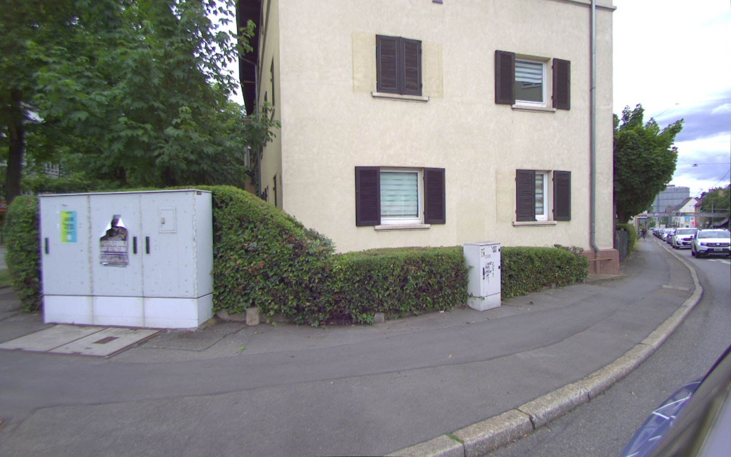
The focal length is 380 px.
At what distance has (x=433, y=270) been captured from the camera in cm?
556

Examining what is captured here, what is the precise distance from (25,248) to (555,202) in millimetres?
11117

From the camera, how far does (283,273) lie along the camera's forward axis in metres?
4.83

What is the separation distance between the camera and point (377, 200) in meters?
8.55

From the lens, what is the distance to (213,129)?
6.79 m

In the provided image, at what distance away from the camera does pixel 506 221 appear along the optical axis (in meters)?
9.72

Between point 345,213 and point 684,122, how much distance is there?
13862 millimetres

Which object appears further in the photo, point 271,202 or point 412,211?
point 412,211

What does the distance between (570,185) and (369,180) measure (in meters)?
5.71

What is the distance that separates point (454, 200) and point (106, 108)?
7145 mm

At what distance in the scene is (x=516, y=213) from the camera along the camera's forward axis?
32.2ft

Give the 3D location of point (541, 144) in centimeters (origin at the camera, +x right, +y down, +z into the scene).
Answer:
(494, -207, 1028)

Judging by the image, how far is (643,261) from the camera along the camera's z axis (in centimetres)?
1493

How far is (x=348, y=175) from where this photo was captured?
845 centimetres

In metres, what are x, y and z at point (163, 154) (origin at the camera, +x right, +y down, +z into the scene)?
(-2.86, -0.96, 5.46)

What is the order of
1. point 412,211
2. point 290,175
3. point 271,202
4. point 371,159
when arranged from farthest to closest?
point 412,211 → point 371,159 → point 290,175 → point 271,202

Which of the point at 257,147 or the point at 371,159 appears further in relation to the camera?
the point at 371,159

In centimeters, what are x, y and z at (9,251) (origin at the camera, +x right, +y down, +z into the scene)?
(-507, 38, 545)

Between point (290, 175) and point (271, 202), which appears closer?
point (271, 202)

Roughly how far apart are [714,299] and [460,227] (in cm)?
524

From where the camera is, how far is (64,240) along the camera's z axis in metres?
5.08

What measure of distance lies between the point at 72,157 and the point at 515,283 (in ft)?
26.1

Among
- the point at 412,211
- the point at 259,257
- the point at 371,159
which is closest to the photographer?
the point at 259,257
